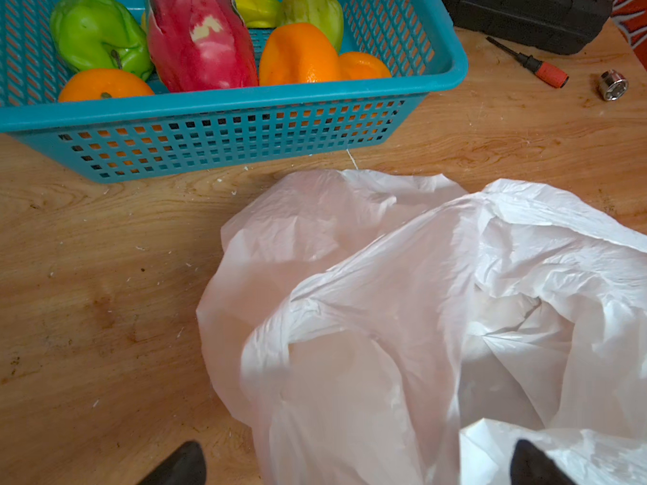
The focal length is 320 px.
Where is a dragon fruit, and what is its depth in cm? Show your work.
Pixel: (199, 41)
Opposite edges: (148, 46), (250, 38)
Apparent size = sqrt((250 - 148)^2 + (46 - 38)^2) = 102 px
Real size ≈ 8.0 cm
Distance from the camera = focal length * real size / apparent size = 320 * 8.0 / 102 = 25.1 cm
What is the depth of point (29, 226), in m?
0.25
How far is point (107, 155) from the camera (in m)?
0.23
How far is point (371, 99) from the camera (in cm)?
26.0
